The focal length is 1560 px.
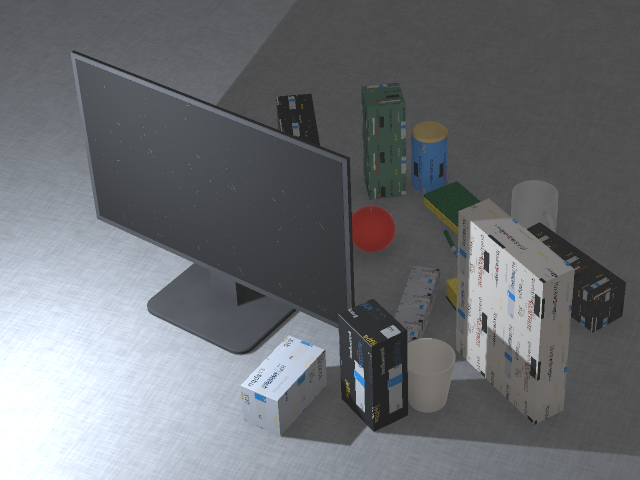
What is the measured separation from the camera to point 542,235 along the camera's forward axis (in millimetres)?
2636

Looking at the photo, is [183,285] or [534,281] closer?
[534,281]

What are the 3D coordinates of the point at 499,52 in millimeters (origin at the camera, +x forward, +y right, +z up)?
(3241, 372, 389)

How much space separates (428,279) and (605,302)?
296 mm

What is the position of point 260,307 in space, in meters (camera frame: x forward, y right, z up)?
(2.616, -0.100, -0.113)

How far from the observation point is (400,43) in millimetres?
3284

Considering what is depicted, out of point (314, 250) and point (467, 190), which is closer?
point (314, 250)

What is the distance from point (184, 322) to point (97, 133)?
34.5 centimetres

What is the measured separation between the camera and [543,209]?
2687mm

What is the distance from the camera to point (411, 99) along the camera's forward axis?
3114mm

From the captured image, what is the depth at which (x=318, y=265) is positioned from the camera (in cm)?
241.5

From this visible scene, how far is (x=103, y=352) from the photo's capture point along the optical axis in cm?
255.8

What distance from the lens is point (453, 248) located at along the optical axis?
8.935 feet

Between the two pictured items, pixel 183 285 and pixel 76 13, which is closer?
pixel 183 285

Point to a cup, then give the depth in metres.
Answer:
[429, 373], 2.450 metres

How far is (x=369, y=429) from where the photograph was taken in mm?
2396

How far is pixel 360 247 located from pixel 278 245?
0.292m

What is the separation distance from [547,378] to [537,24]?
1.191 m
